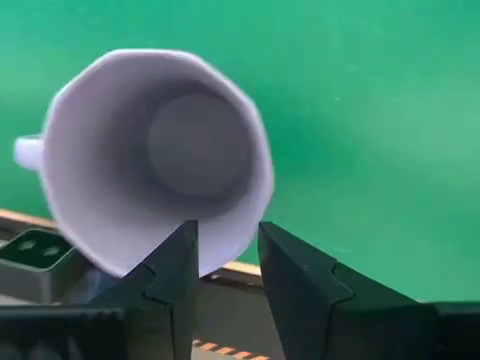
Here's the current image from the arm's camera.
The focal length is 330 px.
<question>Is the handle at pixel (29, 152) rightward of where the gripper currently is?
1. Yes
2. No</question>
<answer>2</answer>
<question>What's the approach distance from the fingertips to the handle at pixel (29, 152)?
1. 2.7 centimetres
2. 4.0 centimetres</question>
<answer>2</answer>
